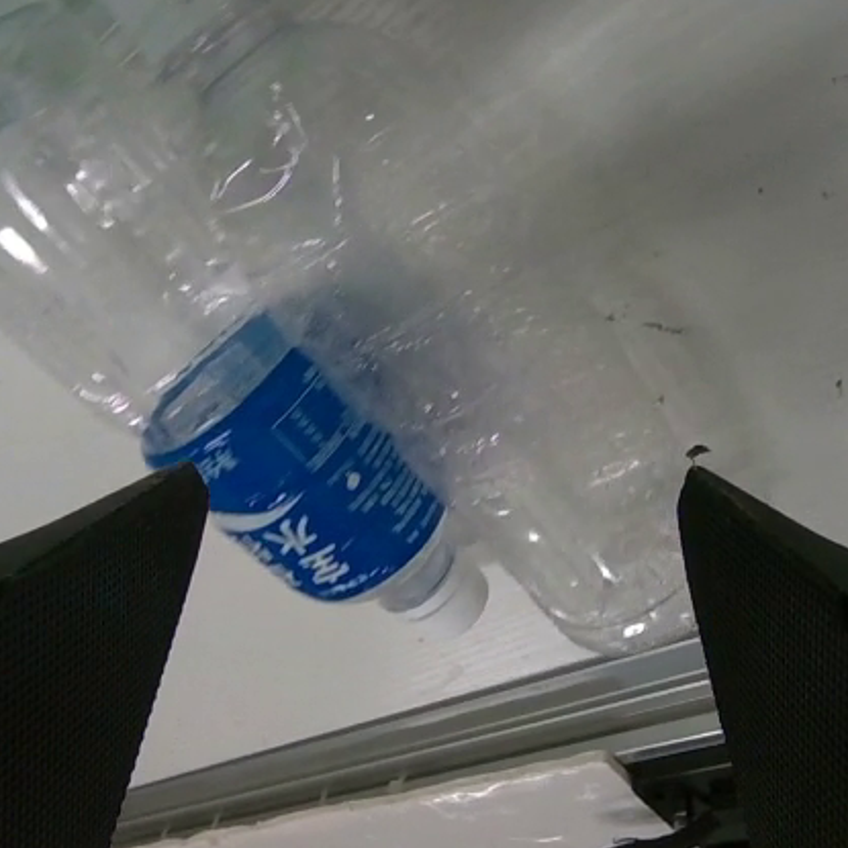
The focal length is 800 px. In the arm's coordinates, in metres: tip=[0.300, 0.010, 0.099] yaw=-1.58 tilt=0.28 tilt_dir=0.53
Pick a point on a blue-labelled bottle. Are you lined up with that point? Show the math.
Blue-labelled bottle: at (15, 164)
Where the gripper would land: (499, 253)
Error right in the picture ≈ -0.139 m
Error up in the picture ≈ 0.018 m
Picture right, in the arm's axes = (cos(yaw), sin(yaw)) = (cos(-1.58), sin(-1.58)) = (-0.009, -1.000)
Picture up, in the arm's axes = (-sin(yaw), cos(yaw)) = (1.000, -0.009)
Move = error right × picture right + error up × picture up = -0.139 × (-0.009, -1.000) + 0.018 × (1.000, -0.009) = (0.019, 0.139) m
Goal = tip + move = (0.300, 0.010) + (0.019, 0.139) = (0.319, 0.149) m
Distance to move = √(0.019² + 0.139²) = 0.140 m
Lined up (within 0.02 m)? 0.140 ≥ 0.02, so no
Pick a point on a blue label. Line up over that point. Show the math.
Blue label: at (315, 491)
Where the gripper would land: (499, 253)
Error right in the picture ≈ -0.040 m
Error up in the picture ≈ -0.043 m
Picture right, in the arm's axes = (cos(yaw), sin(yaw)) = (cos(-1.58), sin(-1.58)) = (-0.009, -1.000)
Picture up, in the arm's axes = (-sin(yaw), cos(yaw)) = (1.000, -0.009)
Move = error right × picture right + error up × picture up = -0.040 × (-0.009, -1.000) + (-0.043) × (1.000, -0.009) = (-0.043, 0.040) m
Goal = tip + move = (0.300, 0.010) + (-0.043, 0.040) = (0.257, 0.050) m
Distance to move = √((-0.043)² + 0.040²) = 0.059 m
Already lined up (within 0.02 m)? 0.059 ≥ 0.02, so no
